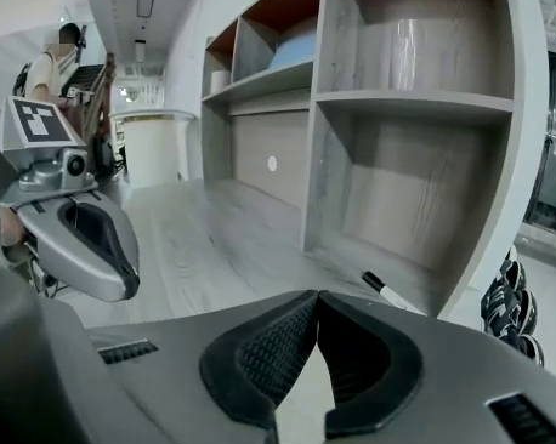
camera-to-point x=437, y=80 distance	16.2 centimetres
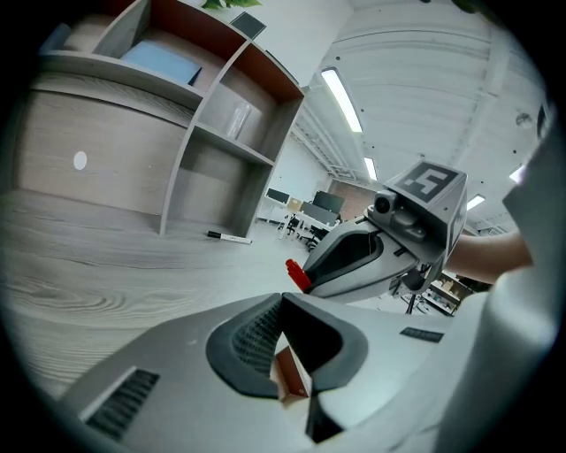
camera-to-point x=359, y=292 distance	9.0 centimetres
